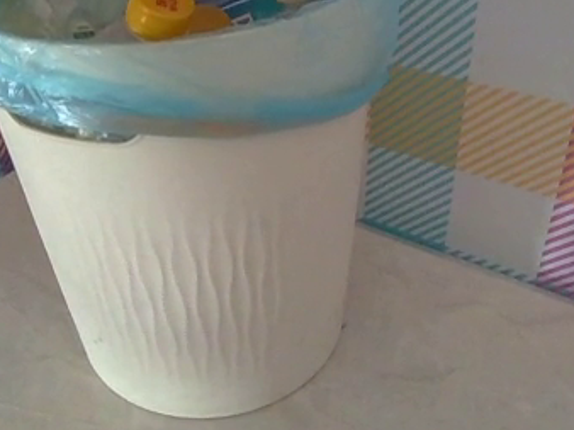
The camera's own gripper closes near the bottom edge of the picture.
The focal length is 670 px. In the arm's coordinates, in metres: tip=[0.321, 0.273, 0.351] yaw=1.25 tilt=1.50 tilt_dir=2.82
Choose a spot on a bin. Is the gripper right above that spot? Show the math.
Bin: pixel (196, 245)
Going straight down, the gripper lands: below the image
Error right in the image ≈ -0.044 m
Error up in the image ≈ 0.243 m
Image right, in the arm's axes = (cos(yaw), sin(yaw)) = (cos(1.25), sin(1.25)) = (0.315, 0.949)
Image up, in the arm's axes = (-sin(yaw), cos(yaw)) = (-0.949, 0.315)
Move = error right × image right + error up × image up = -0.044 × (0.315, 0.949) + 0.243 × (-0.949, 0.315) = (-0.244, 0.035) m
New position = tip + move = (0.321, 0.273) + (-0.244, 0.035) = (0.077, 0.308) m
Length of the move = √((-0.244)² + 0.035²) = 0.246 m
Lined up (within 0.02 m)? 0.246 ≥ 0.02, so no
